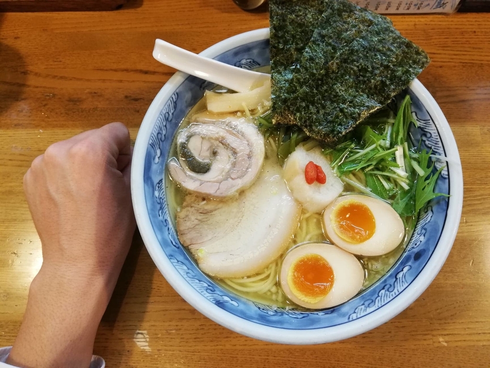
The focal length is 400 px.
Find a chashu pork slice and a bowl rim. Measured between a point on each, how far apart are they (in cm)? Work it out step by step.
Chashu pork slice: at (240, 226), depth ≈ 29.1 cm
Bowl rim: at (280, 332), depth ≈ 22.9 cm
Offset in the image plane ≈ 5.8 cm
Depth offset = 29.1 - 22.9 = 6.2 cm
Total distance = √(offset in the image plane² + depth offset²) = √(5.8² + 6.2²) = 8.5 cm
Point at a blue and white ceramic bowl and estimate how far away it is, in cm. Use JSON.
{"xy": [263, 315], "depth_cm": 25.1}
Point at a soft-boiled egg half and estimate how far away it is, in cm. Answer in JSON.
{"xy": [320, 275], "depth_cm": 26.6}
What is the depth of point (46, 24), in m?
0.360
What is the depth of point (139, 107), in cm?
33.3
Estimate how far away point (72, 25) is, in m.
0.357
